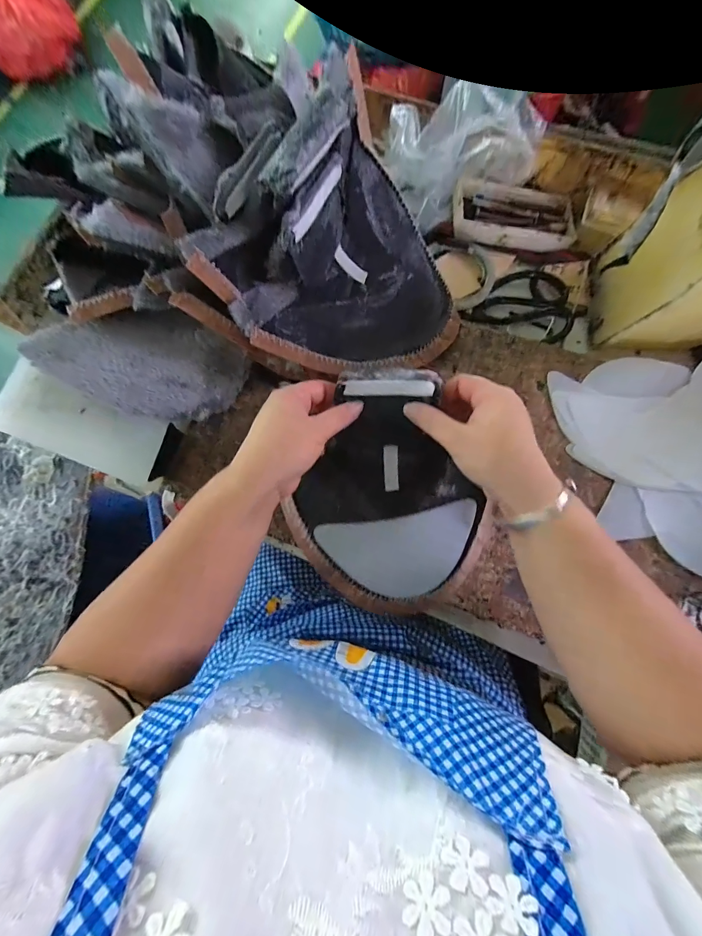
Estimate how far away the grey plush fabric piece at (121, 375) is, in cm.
36.1
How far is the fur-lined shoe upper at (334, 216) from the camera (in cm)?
34.5
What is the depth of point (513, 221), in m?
0.43
